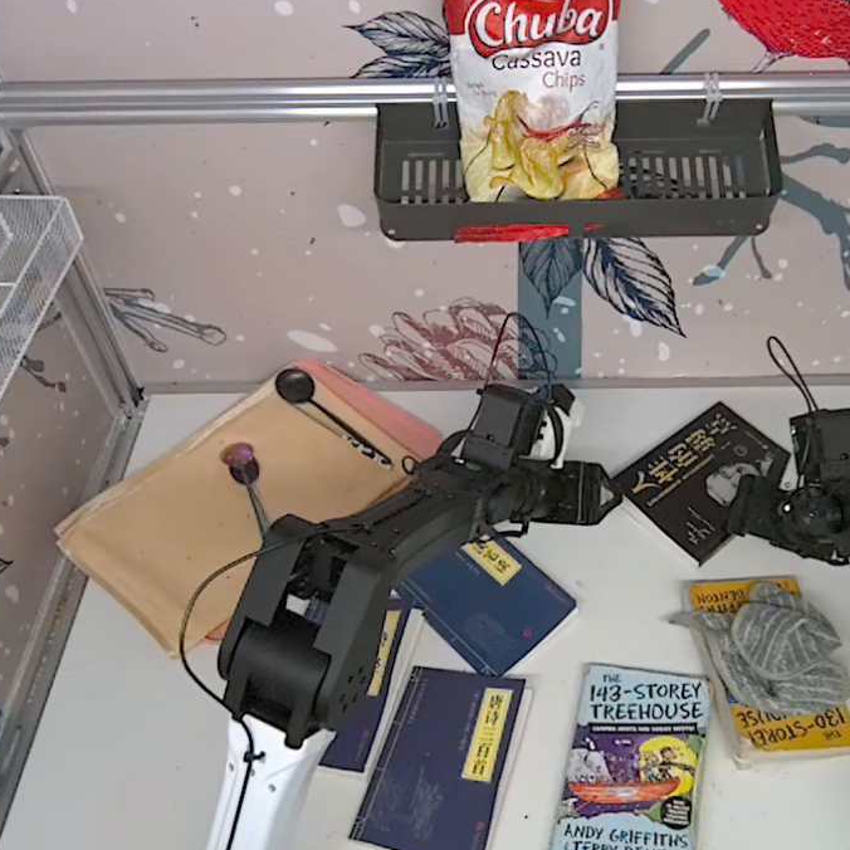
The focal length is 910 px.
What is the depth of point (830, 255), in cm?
116.3
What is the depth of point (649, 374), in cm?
126.9
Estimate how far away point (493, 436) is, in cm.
86.1
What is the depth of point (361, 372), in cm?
126.3
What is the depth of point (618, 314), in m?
1.220
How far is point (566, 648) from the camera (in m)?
0.983
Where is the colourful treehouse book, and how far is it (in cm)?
(635, 739), 89.0 cm
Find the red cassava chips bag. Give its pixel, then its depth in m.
(535, 71), 0.834 m
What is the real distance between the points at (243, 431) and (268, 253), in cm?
23.1
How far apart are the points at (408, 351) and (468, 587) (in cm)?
37.7
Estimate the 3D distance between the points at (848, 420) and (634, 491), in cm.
29.4
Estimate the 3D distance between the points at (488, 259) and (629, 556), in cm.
41.0
